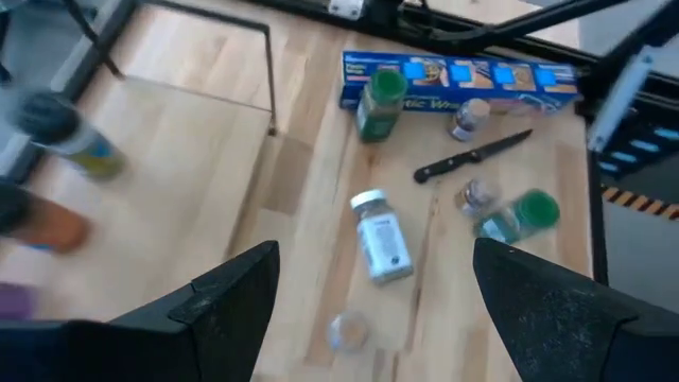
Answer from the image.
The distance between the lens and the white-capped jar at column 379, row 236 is 39 centimeters.
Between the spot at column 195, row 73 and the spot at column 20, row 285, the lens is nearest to the spot at column 20, row 285.
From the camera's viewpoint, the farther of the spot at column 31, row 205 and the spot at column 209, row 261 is the spot at column 209, row 261.
